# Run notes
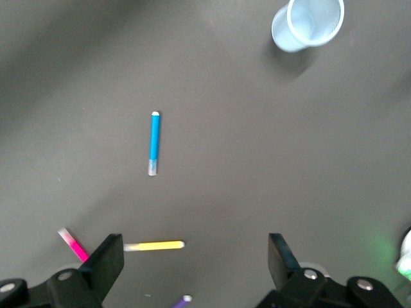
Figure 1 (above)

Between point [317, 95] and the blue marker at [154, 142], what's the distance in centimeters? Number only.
34.3

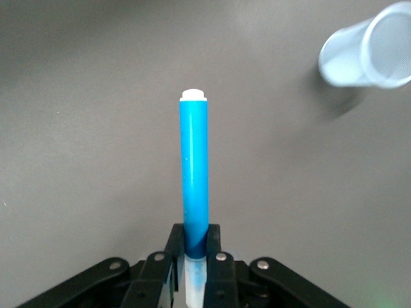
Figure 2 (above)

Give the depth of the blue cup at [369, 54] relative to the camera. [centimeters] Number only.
29.5

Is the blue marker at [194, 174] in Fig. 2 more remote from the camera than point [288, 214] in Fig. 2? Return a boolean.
false

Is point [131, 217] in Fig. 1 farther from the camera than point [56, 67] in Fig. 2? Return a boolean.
true

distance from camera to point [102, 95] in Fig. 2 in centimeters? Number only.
36.2

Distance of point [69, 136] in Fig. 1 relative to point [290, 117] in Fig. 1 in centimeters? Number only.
45.7

